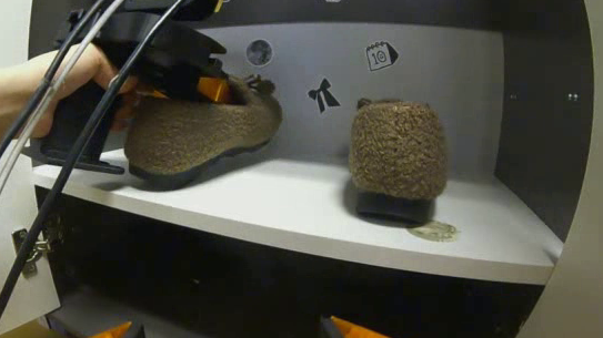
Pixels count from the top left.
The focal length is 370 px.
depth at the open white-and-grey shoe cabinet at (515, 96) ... 33.7 centimeters
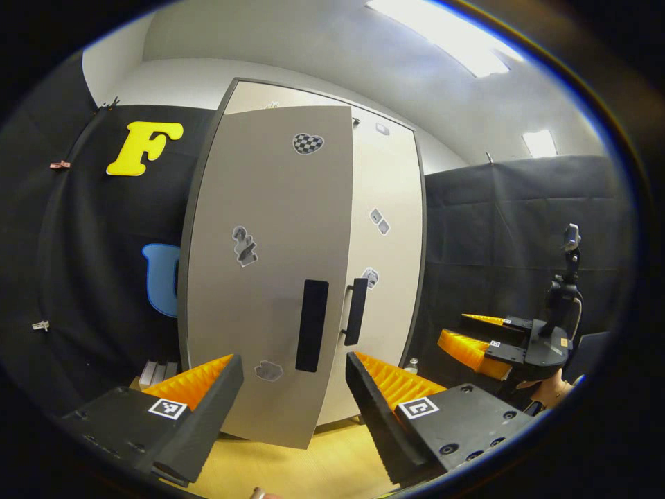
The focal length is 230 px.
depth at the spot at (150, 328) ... 63.2 centimeters
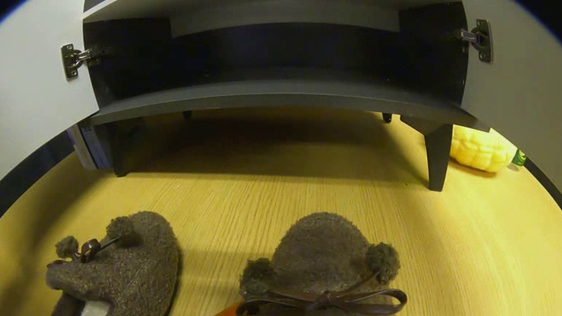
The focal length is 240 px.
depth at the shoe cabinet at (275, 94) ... 20.8 centimeters
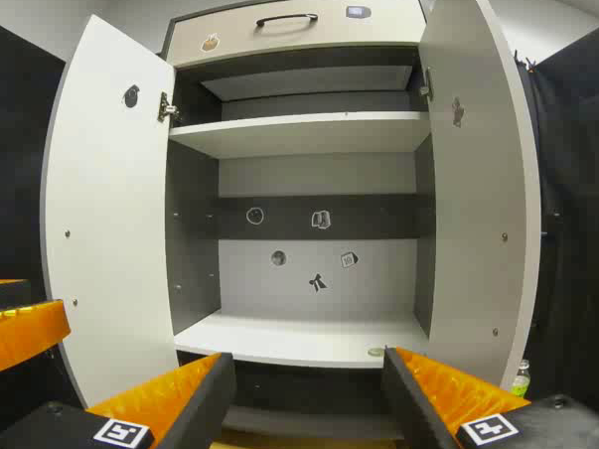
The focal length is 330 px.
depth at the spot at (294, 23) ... 47.7 centimeters
